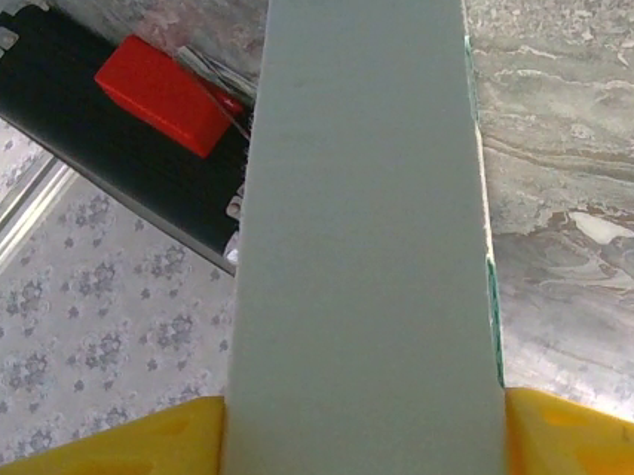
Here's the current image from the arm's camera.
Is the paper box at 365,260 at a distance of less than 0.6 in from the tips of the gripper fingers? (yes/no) no
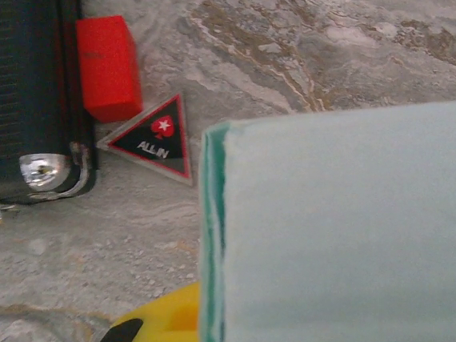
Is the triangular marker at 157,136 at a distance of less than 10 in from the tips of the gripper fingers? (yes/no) yes
